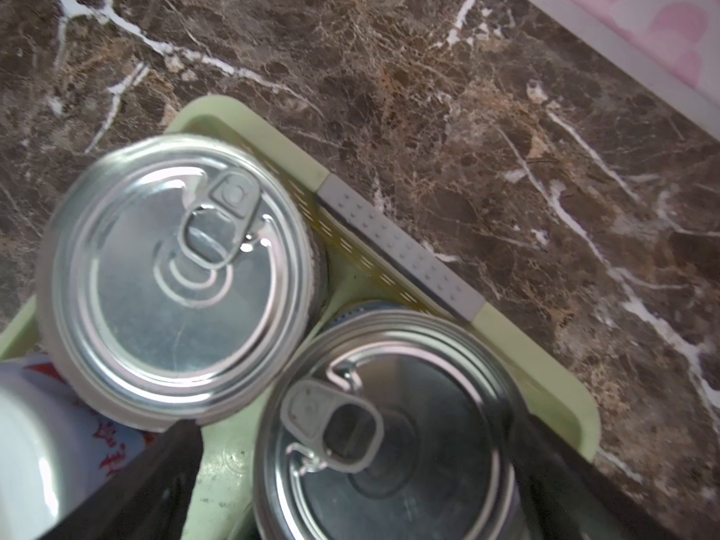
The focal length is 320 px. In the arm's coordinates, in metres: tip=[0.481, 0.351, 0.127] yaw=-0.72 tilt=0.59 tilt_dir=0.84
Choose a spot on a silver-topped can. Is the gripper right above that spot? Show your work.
Silver-topped can: pixel (182, 278)
Going straight down, the gripper lands at: (352, 361)
Gap right in the picture ≈ -0.052 m
Gap up in the picture ≈ 0.042 m
Picture right, in the arm's axes = (cos(yaw), sin(yaw)) = (cos(-0.72), sin(-0.72)) = (0.752, -0.659)
Picture up, in the arm's axes = (-sin(yaw), cos(yaw)) = (0.659, 0.752)
Move = gap right × picture right + gap up × picture up = -0.052 × (0.752, -0.659) + 0.042 × (0.659, 0.752) = (-0.011, 0.066) m
Goal = tip + move = (0.481, 0.351) + (-0.011, 0.066) = (0.470, 0.417) m
Length of the move = √((-0.011)² + 0.066²) = 0.067 m
Lined up (within 0.02 m)? 0.067 ≥ 0.02, so no
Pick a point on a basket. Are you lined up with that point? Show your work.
Basket: pixel (418, 284)
Going straight down, the gripper lands at: (352, 361)
Gap right in the picture ≈ 0.027 m
Gap up in the picture ≈ 0.044 m
Picture right, in the arm's axes = (cos(yaw), sin(yaw)) = (cos(-0.72), sin(-0.72)) = (0.752, -0.659)
Picture up, in the arm's axes = (-sin(yaw), cos(yaw)) = (0.659, 0.752)
Move = gap right × picture right + gap up × picture up = 0.027 × (0.752, -0.659) + 0.044 × (0.659, 0.752) = (0.049, 0.015) m
Goal = tip + move = (0.481, 0.351) + (0.049, 0.015) = (0.530, 0.366) m
Length of the move = √(0.049² + 0.015²) = 0.051 m
Lined up (within 0.02 m)? 0.051 ≥ 0.02, so no
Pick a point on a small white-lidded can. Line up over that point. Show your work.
Small white-lidded can: pixel (7, 451)
Going straight down, the gripper lands at: (352, 361)
Gap right in the picture ≈ -0.094 m
Gap up in the picture ≈ -0.001 m
Picture right, in the arm's axes = (cos(yaw), sin(yaw)) = (cos(-0.72), sin(-0.72)) = (0.752, -0.659)
Picture up, in the arm's axes = (-sin(yaw), cos(yaw)) = (0.659, 0.752)
Move = gap right × picture right + gap up × picture up = -0.094 × (0.752, -0.659) + (-0.001) × (0.659, 0.752) = (-0.071, 0.061) m
Goal = tip + move = (0.481, 0.351) + (-0.071, 0.061) = (0.410, 0.412) m
Length of the move = √((-0.071)² + 0.061²) = 0.094 m
Lined up already (within 0.02 m)? 0.094 ≥ 0.02, so no
